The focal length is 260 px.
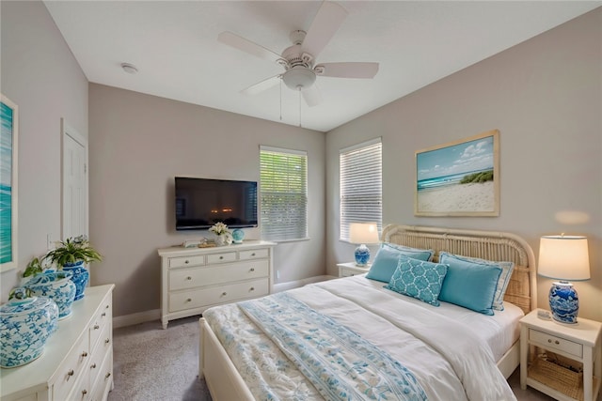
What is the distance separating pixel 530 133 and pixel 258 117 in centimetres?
337

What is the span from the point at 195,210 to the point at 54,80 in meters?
1.90

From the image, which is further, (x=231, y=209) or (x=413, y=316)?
(x=231, y=209)

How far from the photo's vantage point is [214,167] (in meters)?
3.76

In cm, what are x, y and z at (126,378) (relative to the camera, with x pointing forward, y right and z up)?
(218, -148, -151)

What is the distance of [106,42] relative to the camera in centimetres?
226

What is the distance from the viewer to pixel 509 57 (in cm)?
238

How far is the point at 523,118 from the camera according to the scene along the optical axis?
2305 mm

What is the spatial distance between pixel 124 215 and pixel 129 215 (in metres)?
0.05

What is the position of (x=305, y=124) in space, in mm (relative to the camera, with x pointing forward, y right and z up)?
(4426, 73, 1309)

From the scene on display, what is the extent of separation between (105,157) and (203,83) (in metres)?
1.48

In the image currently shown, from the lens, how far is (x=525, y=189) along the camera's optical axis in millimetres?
2301

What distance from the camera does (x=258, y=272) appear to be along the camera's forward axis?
362cm

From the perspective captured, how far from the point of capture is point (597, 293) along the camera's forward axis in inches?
76.4

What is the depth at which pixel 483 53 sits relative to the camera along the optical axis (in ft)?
8.04

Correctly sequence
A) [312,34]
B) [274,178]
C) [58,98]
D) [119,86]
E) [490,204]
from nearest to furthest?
[312,34], [58,98], [490,204], [119,86], [274,178]

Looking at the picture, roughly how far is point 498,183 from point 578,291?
1.03 metres

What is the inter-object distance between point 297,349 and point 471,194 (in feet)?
7.62

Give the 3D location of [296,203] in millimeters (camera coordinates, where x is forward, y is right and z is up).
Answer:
(4539, -75, -50)

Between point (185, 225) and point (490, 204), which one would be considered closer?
point (490, 204)

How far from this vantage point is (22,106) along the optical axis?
1.54 metres

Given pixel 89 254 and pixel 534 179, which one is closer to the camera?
pixel 89 254

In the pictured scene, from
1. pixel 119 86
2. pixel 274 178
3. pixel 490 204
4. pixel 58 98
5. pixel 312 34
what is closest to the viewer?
pixel 312 34
